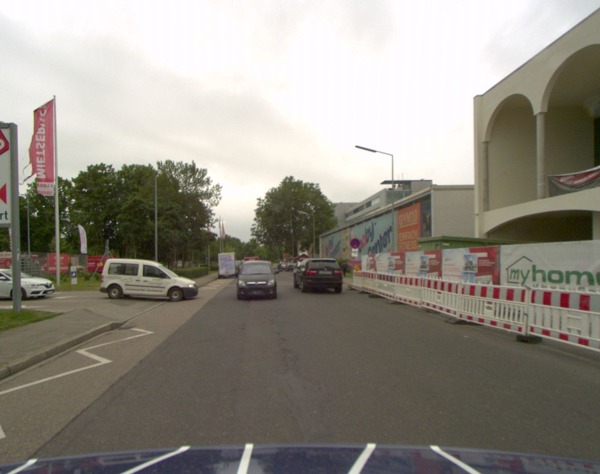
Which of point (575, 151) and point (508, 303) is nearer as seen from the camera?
point (508, 303)

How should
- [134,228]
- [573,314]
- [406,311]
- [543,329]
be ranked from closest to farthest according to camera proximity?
1. [573,314]
2. [543,329]
3. [406,311]
4. [134,228]

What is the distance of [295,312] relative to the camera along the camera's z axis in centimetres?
1185

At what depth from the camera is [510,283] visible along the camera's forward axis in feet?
35.1

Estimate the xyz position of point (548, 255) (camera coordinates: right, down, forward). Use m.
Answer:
(5.76, 0.48, 9.52)

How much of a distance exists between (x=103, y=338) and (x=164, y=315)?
3.55m

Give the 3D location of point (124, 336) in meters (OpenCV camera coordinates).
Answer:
(-4.43, 2.49, 8.35)

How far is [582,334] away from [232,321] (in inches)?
289

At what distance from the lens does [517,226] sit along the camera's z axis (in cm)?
2459

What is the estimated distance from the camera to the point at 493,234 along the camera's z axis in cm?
2438

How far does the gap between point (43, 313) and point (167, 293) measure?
4954mm

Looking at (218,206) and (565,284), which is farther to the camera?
(218,206)

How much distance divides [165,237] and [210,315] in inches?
1551

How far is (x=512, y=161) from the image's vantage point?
81.3 feet

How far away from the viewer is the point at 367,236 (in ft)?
156

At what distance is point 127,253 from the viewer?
221ft

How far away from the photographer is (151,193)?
60.5 meters

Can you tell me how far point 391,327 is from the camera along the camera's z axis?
938 centimetres

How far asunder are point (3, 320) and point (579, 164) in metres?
30.6

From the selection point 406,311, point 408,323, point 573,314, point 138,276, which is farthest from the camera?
point 138,276

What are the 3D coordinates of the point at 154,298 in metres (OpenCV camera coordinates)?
(-6.45, 2.68, 14.95)

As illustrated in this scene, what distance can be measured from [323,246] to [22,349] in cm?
7174

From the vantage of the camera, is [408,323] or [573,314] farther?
[408,323]
